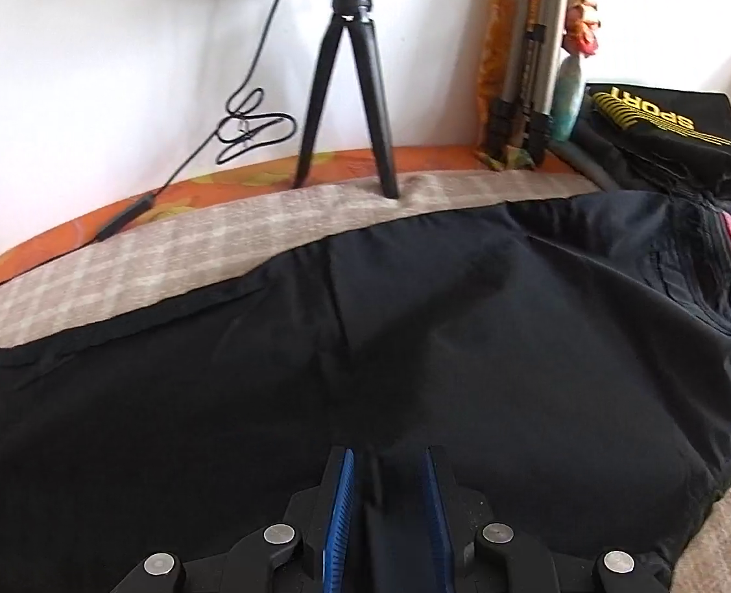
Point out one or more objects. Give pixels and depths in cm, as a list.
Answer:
- small tripod [371,81]: 29.0 cm

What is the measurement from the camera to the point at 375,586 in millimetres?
121

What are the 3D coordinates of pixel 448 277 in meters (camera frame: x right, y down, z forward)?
(0.052, -0.013, 0.249)

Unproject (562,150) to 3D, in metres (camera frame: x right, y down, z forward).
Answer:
(0.250, -0.199, 0.451)

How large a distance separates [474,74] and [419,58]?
6.7 cm

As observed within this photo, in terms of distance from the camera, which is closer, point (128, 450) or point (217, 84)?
point (128, 450)

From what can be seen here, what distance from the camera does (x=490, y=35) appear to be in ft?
1.12

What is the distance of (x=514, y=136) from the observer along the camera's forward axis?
1.255ft

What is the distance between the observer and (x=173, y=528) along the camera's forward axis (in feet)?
0.48

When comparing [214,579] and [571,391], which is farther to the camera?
[571,391]

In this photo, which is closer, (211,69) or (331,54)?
(331,54)

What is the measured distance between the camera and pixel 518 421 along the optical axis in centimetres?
17.7

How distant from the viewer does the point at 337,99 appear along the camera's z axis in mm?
387

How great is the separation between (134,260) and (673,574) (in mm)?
427

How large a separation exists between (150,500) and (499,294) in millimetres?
227

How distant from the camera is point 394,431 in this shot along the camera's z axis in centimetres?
17.6

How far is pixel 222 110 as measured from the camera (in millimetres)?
371
